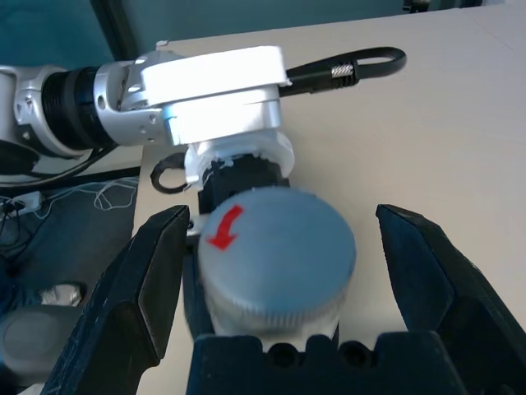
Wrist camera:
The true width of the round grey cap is 0.050 meters.
